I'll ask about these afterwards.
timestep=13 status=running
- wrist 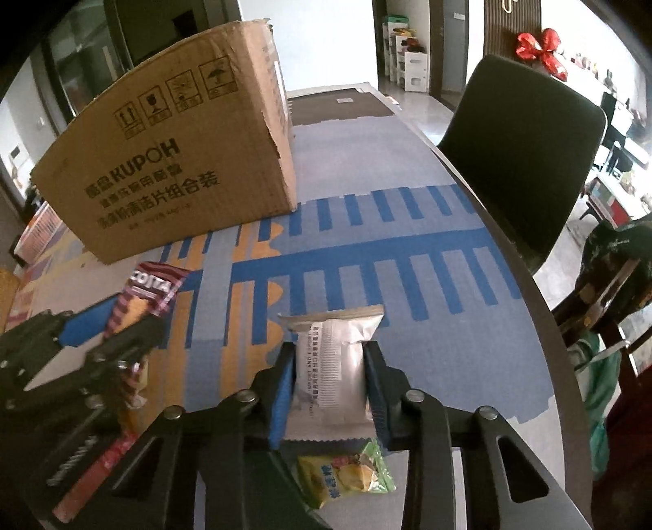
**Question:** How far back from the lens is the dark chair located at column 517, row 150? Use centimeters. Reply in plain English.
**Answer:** From the lens, the dark chair located at column 517, row 150 is about 36 centimetres away.

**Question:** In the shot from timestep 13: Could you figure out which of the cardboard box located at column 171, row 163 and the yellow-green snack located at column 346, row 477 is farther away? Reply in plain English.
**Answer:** Of the cardboard box located at column 171, row 163 and the yellow-green snack located at column 346, row 477, the more distant from the viewpoint is the cardboard box.

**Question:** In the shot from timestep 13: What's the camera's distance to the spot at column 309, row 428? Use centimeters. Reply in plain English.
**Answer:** The camera depth at the spot at column 309, row 428 is 9 centimetres.

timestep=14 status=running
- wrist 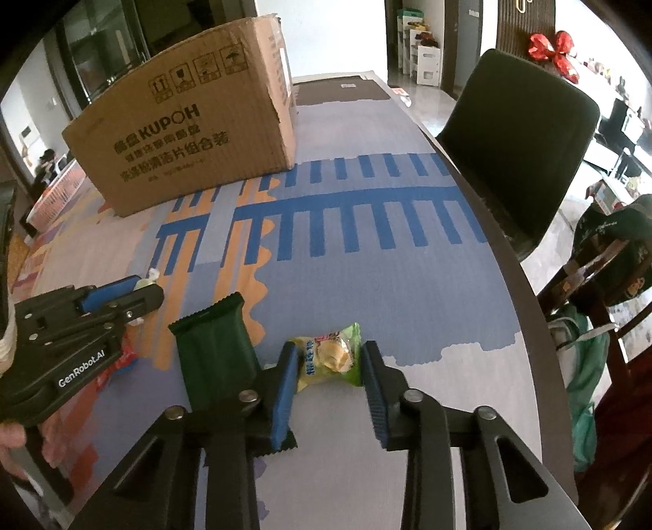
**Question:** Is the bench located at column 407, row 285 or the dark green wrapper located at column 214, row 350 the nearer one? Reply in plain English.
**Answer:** From the camera's viewpoint, the closer of the bench located at column 407, row 285 and the dark green wrapper located at column 214, row 350 is the dark green wrapper.

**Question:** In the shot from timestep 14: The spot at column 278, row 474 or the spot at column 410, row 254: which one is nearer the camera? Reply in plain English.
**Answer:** Of the spot at column 278, row 474 and the spot at column 410, row 254, the lower depth value goes to the spot at column 278, row 474.

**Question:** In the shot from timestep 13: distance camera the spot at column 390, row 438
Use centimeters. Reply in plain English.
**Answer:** The camera is separated from the spot at column 390, row 438 by 6 centimetres.

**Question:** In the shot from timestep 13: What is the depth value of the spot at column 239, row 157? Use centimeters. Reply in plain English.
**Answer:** The distance from the camera to the spot at column 239, row 157 comes out to 14 centimetres.

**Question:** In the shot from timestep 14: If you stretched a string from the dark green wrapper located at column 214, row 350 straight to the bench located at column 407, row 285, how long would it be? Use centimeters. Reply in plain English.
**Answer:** The 3D distance between the dark green wrapper located at column 214, row 350 and the bench located at column 407, row 285 comes to 12 centimetres.

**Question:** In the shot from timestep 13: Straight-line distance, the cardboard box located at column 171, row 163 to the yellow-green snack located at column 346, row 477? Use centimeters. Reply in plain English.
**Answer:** The cardboard box located at column 171, row 163 and the yellow-green snack located at column 346, row 477 are 20 centimetres apart.

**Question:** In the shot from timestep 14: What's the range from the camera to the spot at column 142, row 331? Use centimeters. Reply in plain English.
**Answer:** Seen from the camera, the spot at column 142, row 331 lies at a depth of 14 centimetres.

